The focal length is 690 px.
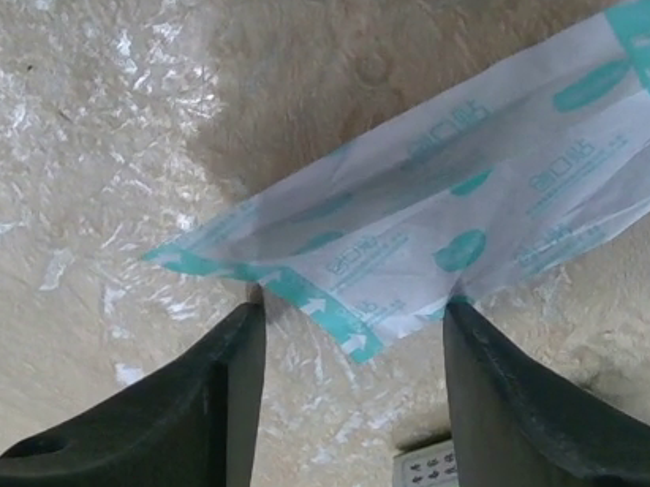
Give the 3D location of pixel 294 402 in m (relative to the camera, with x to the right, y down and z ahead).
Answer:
(-0.007, 0.040, 0.172)

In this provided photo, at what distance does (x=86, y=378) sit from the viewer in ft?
0.56

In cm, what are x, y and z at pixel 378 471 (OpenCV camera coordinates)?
(1.5, 6.4, 19.1)

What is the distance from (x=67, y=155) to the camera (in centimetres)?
13.0

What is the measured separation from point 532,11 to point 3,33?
0.09 meters

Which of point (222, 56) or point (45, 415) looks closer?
point (222, 56)

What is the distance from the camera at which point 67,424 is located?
8.6 centimetres

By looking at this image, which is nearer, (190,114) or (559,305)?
(190,114)

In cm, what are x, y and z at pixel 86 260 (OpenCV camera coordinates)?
(-5.0, 0.3, 14.6)

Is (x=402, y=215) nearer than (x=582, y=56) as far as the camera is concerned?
No

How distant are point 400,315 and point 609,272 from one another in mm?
45

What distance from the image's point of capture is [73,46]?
0.380 feet

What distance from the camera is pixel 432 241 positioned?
135 mm

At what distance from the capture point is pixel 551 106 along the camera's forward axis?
0.377ft

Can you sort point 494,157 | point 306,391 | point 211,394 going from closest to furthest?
point 211,394 → point 494,157 → point 306,391

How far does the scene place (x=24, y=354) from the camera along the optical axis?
0.17 m

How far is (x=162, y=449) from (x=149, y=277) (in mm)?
78

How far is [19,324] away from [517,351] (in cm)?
11.2

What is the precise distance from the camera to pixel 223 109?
12.2 centimetres

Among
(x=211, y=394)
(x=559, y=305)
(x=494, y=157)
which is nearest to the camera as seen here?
(x=211, y=394)

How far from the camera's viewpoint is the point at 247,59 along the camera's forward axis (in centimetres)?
11.5

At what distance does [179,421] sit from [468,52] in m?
0.07

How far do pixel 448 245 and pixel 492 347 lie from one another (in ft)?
0.10
